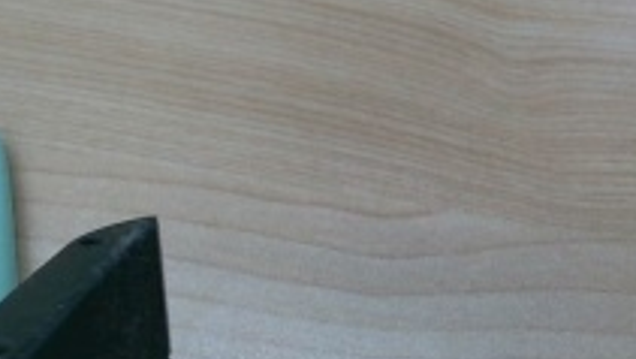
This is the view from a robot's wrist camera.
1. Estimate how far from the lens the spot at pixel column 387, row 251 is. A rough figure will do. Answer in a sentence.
Measured from the camera, the spot at pixel column 387, row 251 is 14 centimetres away.
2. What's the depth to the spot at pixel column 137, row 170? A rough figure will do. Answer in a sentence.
The z-distance from the camera to the spot at pixel column 137, row 170 is 16 centimetres.
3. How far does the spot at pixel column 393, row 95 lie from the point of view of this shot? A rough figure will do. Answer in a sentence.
The spot at pixel column 393, row 95 has a depth from the camera of 17 centimetres.
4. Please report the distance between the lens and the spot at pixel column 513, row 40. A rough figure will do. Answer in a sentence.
The estimated depth of the spot at pixel column 513, row 40 from the camera is 17 centimetres.
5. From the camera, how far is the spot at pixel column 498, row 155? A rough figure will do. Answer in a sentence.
In this image, the depth of the spot at pixel column 498, row 155 is roughly 16 centimetres.
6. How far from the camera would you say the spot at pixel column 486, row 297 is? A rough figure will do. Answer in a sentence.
Looking through the camera, the spot at pixel column 486, row 297 is about 14 centimetres away.
